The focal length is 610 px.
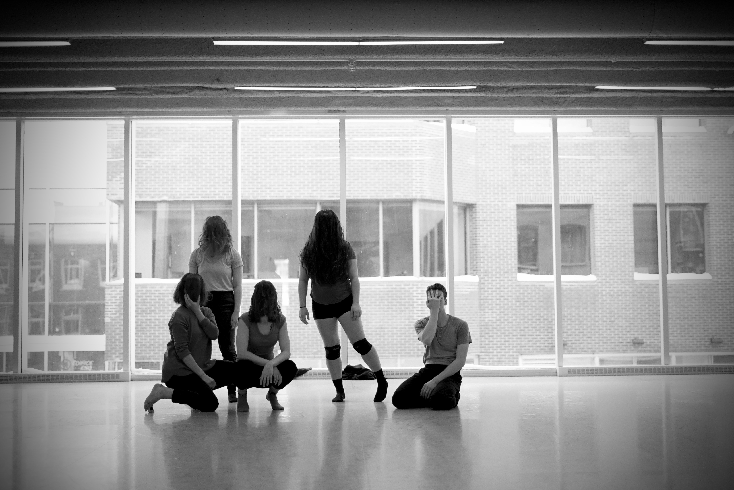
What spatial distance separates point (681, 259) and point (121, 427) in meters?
6.17

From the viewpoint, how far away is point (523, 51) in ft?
16.2

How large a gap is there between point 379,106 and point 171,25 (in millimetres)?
2844

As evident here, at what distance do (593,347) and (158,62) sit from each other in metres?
5.45

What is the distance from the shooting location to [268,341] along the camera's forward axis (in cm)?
448

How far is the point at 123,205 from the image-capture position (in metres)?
6.91

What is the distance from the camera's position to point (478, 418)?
4164 millimetres

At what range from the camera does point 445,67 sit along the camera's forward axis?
5402mm

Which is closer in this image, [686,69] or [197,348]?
[197,348]

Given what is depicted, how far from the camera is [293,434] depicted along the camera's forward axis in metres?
3.65

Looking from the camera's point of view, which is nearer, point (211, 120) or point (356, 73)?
point (356, 73)

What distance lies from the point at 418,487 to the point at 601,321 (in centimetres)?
507

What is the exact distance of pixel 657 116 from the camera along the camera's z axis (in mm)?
7086

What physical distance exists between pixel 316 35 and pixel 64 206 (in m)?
4.17

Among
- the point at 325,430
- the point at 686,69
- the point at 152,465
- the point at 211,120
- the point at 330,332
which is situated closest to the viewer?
the point at 152,465

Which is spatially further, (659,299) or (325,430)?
(659,299)

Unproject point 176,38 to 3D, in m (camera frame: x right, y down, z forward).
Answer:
(-1.50, -1.63, 4.83)

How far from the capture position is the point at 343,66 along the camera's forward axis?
5434 mm

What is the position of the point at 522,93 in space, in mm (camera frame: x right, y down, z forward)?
(1559, -1520, 6145)

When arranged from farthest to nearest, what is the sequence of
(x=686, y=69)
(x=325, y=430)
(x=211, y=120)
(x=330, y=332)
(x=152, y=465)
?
(x=211, y=120)
(x=686, y=69)
(x=330, y=332)
(x=325, y=430)
(x=152, y=465)

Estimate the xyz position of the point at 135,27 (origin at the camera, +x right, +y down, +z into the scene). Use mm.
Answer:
(-1546, -1454, 4078)

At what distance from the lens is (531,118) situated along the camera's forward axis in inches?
280

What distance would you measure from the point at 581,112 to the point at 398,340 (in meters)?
3.34
